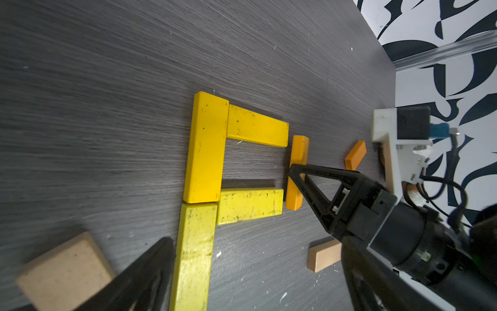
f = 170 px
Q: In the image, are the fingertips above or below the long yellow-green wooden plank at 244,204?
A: below
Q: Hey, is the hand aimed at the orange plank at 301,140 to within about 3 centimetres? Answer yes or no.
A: no
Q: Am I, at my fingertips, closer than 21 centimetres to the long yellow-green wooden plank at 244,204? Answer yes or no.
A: yes
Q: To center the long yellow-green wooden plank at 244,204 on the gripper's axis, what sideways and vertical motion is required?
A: left 0.9 centimetres, down 4.0 centimetres
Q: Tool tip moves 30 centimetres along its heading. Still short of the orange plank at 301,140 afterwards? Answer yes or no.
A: no
